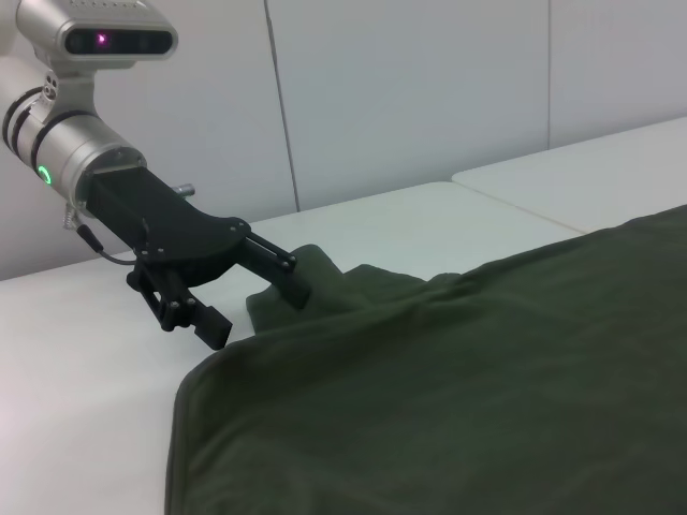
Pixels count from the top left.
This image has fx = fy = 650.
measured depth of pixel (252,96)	0.791m.
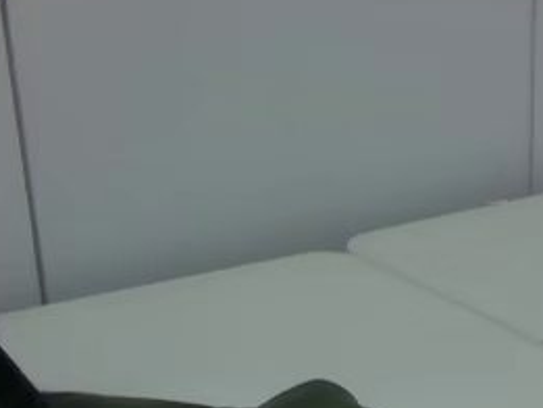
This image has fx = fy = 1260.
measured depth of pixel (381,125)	0.919m.
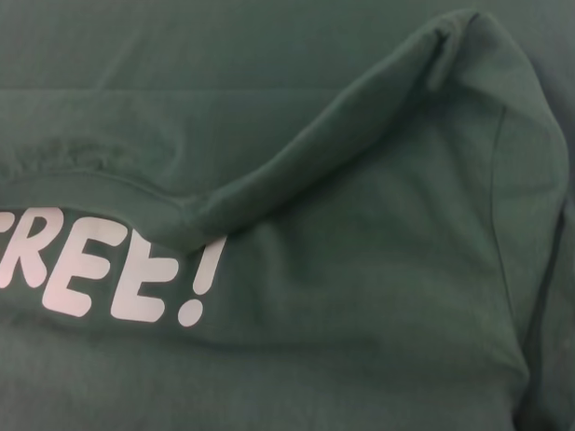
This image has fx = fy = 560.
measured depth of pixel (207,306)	0.267m.
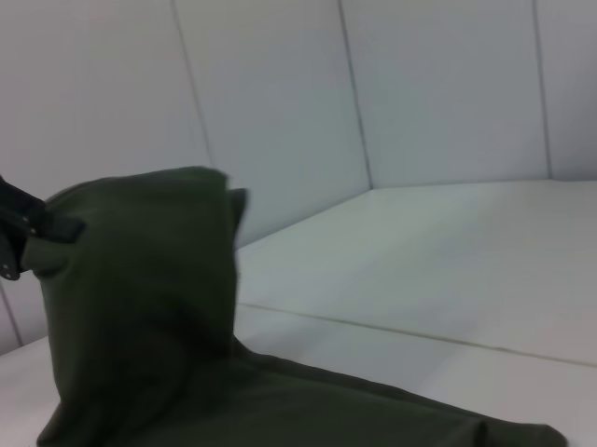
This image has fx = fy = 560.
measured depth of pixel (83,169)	0.862m.
